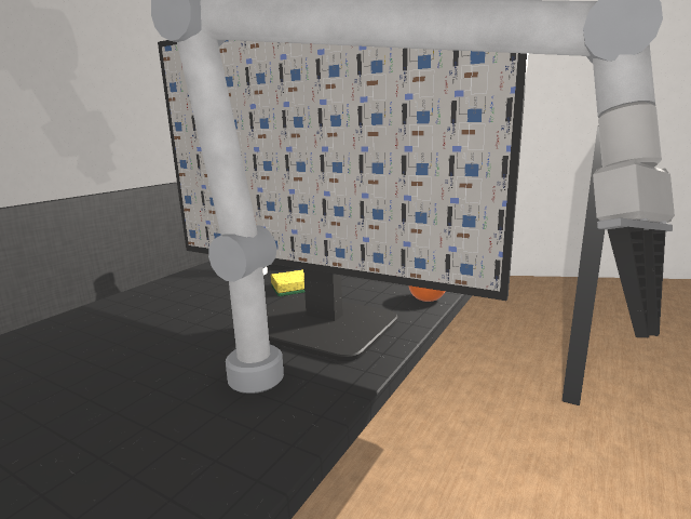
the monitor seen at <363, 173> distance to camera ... 59.5 centimeters
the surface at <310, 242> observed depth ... 67.0 centimeters
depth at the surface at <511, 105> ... 48.4 centimeters
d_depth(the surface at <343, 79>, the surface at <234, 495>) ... 18.8 centimeters
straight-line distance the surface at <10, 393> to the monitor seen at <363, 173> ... 52.5 centimeters
